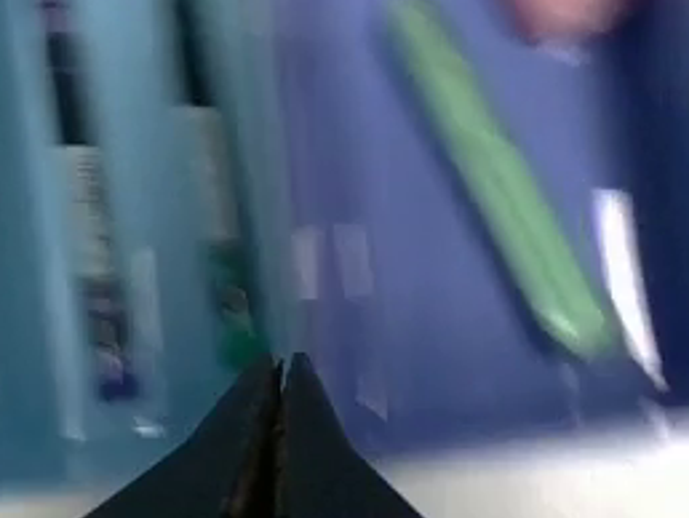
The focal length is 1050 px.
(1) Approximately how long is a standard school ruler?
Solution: A standard school ruler is approximately 30 centimetres long.
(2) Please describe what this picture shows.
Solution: The blurry picture shows a dark gripper above adjoining teal and blue-purple surfaces, with two slender marker-like objects on the left and a long light green object on the right.
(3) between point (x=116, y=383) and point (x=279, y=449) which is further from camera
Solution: point (x=116, y=383)
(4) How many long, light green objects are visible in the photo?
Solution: One
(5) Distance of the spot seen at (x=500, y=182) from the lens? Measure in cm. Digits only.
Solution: 21.0
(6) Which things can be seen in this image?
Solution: Two marker-like objects, a long green object, part of a reddish object, blue surfaces and a dark gripper
